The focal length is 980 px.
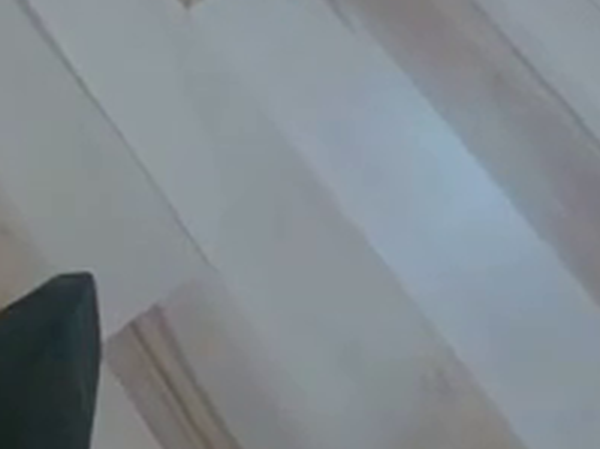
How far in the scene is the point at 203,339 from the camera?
1.007ft

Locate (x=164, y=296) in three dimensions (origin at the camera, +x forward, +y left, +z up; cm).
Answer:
(31.1, 4.3, -2.2)

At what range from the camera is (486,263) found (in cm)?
30.7

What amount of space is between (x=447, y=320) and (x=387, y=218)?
0.121 feet

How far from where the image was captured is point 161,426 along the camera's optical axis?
0.301 m

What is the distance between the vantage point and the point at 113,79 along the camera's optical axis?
1.086 feet

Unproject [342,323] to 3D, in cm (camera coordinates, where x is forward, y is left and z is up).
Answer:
(30.6, -1.3, -3.0)

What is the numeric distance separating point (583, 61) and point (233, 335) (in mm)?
145

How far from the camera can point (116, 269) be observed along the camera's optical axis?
1.031ft

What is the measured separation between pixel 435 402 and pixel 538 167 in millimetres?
81

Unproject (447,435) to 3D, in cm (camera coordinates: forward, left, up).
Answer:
(29.5, -4.3, -6.1)

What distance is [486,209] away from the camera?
0.311 metres

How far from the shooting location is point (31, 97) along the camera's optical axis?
1.087 ft

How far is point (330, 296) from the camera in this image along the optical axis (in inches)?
12.11

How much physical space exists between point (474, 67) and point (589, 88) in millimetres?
37

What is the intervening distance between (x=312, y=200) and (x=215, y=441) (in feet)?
0.262

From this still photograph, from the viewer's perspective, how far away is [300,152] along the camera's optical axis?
0.320m

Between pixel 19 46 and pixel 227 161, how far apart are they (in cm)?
8.7
